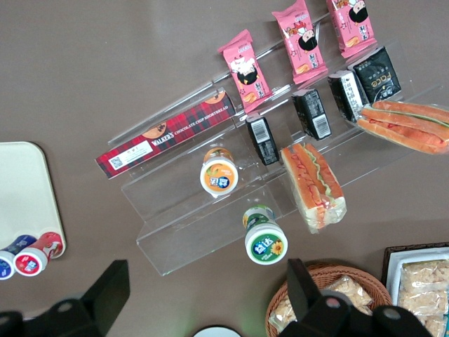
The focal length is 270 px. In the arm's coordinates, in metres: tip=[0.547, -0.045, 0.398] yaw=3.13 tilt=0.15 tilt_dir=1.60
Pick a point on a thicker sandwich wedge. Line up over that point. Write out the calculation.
Thicker sandwich wedge: pixel (314, 185)
Where the gripper would land: (220, 158)
Gap right in the picture ~ 0.118 m
Gap up in the picture ~ -0.022 m
Picture right, in the arm's axes = (cos(yaw), sin(yaw)) = (cos(3.13), sin(3.13)) = (-1.000, 0.012)
Picture up, in the arm's axes = (-sin(yaw), cos(yaw)) = (-0.012, -1.000)
Move = gap right * picture right + gap up * picture up = 0.118 * (-1.000, 0.012) + (-0.022) * (-0.012, -1.000) = (-0.118, 0.023) m
Goal = tip + move = (0.547, -0.045) + (-0.118, 0.023) = (0.429, -0.022) m
Distance to move = sqrt((-0.118)**2 + 0.023**2) = 0.120 m
Already lined up (within 0.02 m)? 0.120 >= 0.02, so no
